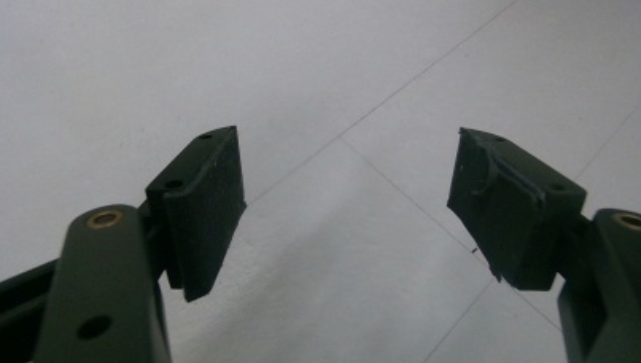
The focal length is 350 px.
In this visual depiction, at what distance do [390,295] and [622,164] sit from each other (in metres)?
0.130

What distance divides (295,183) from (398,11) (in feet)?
0.447

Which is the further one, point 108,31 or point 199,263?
point 108,31

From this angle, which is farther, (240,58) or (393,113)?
(240,58)

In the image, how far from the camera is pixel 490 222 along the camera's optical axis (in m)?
0.092

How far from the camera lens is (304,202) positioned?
0.153 meters

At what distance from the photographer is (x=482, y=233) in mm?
97

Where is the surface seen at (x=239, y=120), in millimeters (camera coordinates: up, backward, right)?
(31, -176, -41)

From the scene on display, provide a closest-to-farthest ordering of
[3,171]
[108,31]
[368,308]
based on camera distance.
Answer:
[368,308] → [3,171] → [108,31]

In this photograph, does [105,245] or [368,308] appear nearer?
[105,245]

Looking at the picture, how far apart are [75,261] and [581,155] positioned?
0.199 m

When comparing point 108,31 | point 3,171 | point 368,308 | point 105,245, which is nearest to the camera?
point 105,245

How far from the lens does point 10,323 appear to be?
0.062m

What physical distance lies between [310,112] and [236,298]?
9.7 centimetres

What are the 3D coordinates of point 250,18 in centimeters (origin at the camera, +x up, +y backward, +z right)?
(10.1, -21.5, -4.3)

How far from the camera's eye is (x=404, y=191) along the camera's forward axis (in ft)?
0.510

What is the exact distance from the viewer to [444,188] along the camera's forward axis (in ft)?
0.512

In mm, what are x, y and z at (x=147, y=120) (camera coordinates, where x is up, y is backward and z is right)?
(31, -176, -88)

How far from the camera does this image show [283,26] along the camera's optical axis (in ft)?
0.691

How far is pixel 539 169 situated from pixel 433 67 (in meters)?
0.127

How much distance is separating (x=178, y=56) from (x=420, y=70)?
0.137 m

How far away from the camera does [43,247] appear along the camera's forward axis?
0.471 ft

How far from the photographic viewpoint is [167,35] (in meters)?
0.207
